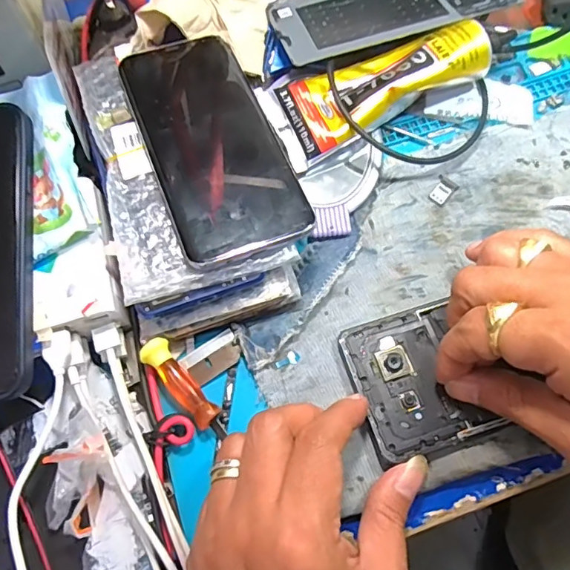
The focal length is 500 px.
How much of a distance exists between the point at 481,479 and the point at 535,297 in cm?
10.8

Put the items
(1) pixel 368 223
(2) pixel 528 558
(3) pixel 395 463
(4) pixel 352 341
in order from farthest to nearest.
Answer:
1. (2) pixel 528 558
2. (1) pixel 368 223
3. (4) pixel 352 341
4. (3) pixel 395 463

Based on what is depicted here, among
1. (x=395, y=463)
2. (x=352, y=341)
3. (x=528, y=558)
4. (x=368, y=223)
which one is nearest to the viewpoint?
(x=395, y=463)

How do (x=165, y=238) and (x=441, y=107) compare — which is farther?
(x=441, y=107)

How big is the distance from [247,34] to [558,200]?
227 millimetres

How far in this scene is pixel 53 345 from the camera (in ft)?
0.853

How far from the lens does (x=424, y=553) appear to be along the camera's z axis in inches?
37.37

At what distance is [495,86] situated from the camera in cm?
33.4

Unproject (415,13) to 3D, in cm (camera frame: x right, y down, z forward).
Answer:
(8.6, -17.8, 32.6)

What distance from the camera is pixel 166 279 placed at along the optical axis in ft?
0.851

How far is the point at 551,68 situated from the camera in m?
0.339

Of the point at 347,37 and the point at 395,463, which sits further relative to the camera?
the point at 347,37

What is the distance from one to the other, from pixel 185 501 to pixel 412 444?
12.0 cm

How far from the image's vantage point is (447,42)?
306 mm

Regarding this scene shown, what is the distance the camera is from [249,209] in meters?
0.268

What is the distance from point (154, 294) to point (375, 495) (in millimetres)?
148

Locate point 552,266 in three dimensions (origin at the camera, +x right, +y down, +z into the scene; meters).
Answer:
(0.121, -0.008, 0.225)

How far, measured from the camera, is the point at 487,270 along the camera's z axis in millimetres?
232

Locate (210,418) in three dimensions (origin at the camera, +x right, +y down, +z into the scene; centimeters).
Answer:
(-3.9, 7.0, 26.1)

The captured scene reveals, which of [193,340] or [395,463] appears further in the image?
[193,340]

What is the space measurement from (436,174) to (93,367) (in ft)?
0.780

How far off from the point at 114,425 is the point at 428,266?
7.90 inches

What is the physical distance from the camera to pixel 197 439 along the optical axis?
0.266 meters
